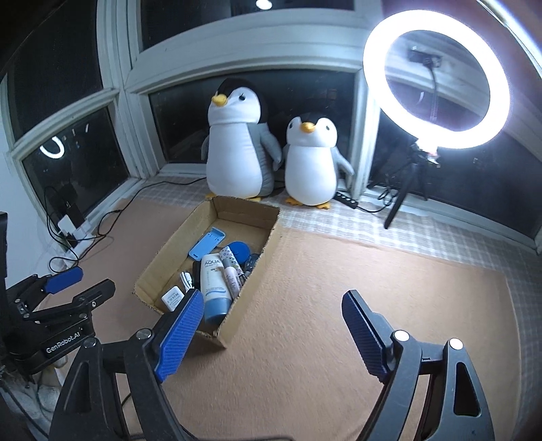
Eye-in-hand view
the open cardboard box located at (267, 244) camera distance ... 0.329 metres
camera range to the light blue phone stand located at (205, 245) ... 0.400 metres
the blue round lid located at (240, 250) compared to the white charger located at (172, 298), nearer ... the white charger
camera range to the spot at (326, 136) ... 0.375 metres
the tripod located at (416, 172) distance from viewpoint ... 0.348 metres
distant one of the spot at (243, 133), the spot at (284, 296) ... the spot at (243, 133)
